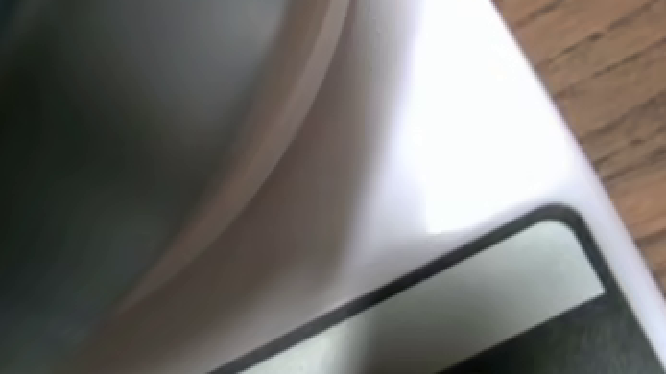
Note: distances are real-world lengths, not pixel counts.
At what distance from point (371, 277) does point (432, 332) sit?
0.013m

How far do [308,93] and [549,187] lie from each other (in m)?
0.039

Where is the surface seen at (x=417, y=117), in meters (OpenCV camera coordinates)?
(0.013, -0.010, 0.099)

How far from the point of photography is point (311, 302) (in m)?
0.096

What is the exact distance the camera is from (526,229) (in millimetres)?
94

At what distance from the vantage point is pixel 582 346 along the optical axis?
0.092 metres

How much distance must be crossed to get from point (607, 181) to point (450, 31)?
4.1 cm

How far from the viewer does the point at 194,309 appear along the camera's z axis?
0.098 metres

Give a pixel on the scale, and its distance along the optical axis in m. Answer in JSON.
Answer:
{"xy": [505, 165], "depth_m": 0.096}

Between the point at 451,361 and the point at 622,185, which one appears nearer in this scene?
the point at 451,361

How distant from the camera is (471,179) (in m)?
0.096

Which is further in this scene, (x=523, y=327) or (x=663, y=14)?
(x=663, y=14)

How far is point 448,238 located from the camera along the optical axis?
0.312ft

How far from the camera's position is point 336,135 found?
0.327 feet

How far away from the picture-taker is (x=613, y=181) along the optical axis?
115 millimetres

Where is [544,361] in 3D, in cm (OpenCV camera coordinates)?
(3.1, 2.6, 9.2)

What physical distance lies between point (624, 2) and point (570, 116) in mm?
24

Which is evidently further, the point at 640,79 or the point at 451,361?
the point at 640,79
